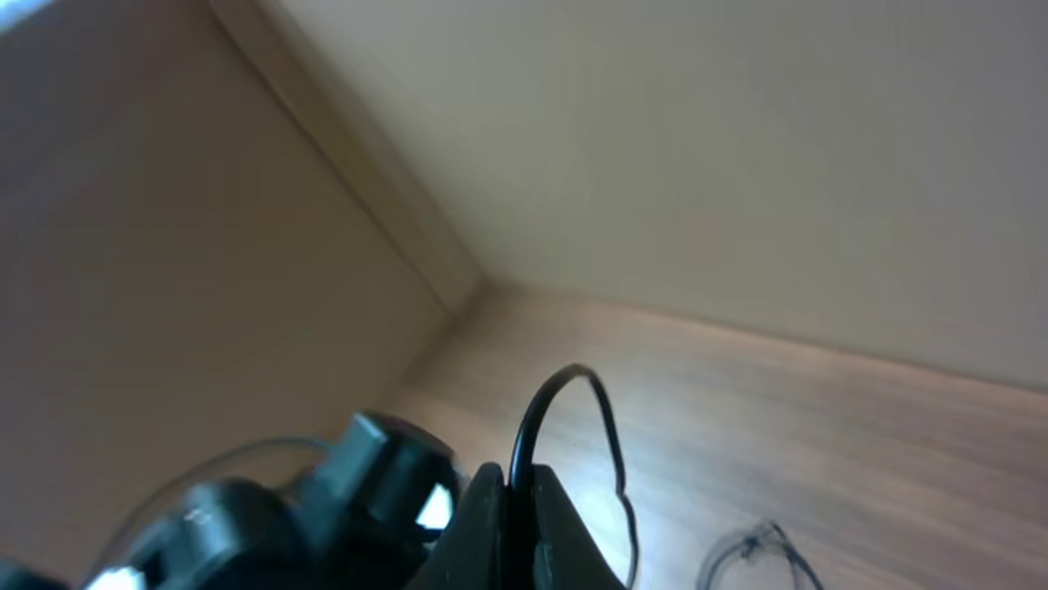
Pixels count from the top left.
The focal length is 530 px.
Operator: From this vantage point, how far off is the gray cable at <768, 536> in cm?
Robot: 55.1 centimeters
